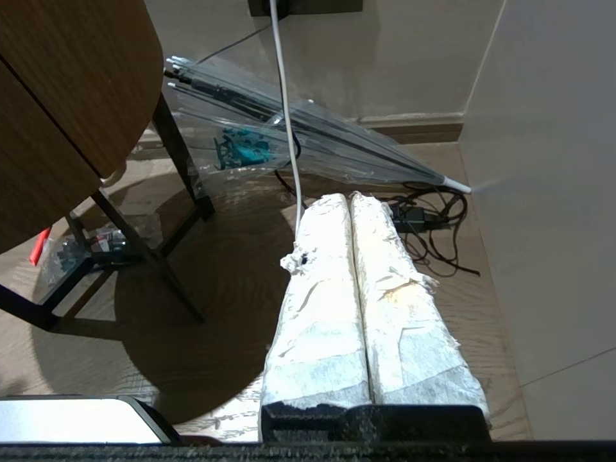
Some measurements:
(1) What is the distance between the camera and the surface at (550,142)? Reply in plain English.
Solution: 20.6 inches or so.
(2) How distant is the surface at (237,407) from the surface at (234,51)? Reply in plain English.
Solution: Around 23.5 inches, point to point.
(3) depth from camera for the surface at (333,233)
Reply in plain English.
Solution: It's about 4.1 inches away.
(4) Compare the depth of the surface at (581,288) and the surface at (237,407); which is closer to the camera? Reply in plain English.
Solution: Going with the surface at (581,288).
